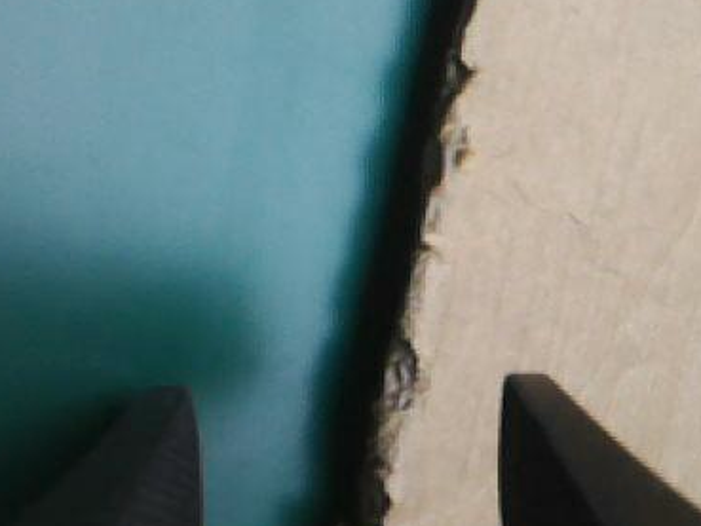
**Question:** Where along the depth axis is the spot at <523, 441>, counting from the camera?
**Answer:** 4.2 in

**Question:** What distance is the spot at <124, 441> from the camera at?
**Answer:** 4.0 in

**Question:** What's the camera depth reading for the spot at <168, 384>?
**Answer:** 4.8 in

